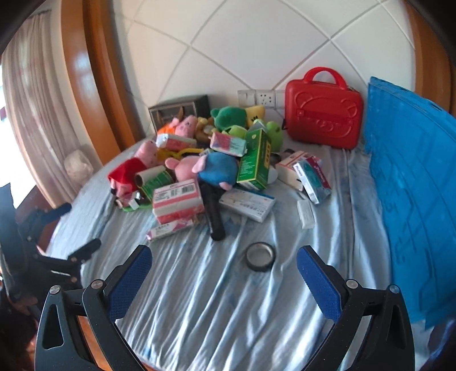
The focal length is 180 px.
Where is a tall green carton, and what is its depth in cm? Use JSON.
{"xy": [254, 168], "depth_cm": 39.0}
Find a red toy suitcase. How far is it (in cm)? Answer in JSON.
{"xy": [322, 112], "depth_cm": 47.7}
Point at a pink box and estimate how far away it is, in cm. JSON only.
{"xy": [176, 201], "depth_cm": 37.2}
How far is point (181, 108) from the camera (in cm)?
66.3
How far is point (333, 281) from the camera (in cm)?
6.6
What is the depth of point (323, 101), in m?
0.45
